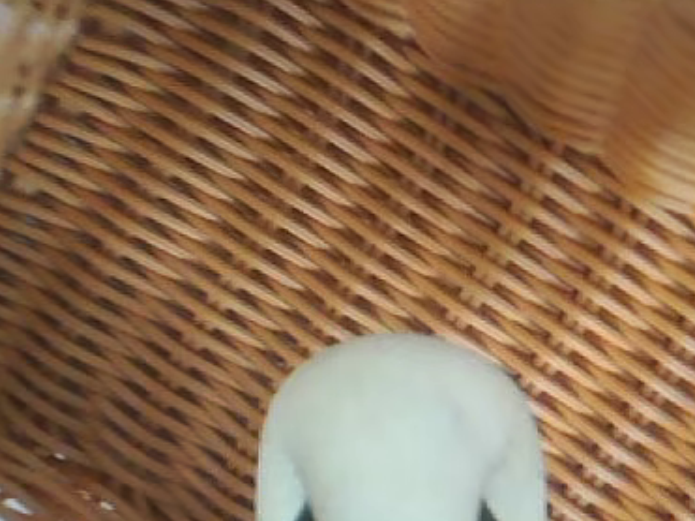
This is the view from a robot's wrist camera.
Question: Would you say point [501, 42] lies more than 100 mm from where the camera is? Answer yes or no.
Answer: Yes

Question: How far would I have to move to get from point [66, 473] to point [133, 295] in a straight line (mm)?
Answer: About 42 mm

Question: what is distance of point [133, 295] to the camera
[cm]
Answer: About 20.8 cm

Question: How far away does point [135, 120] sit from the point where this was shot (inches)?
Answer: About 8.1 in

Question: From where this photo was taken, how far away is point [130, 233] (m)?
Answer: About 0.207 m

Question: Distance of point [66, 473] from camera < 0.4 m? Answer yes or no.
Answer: Yes

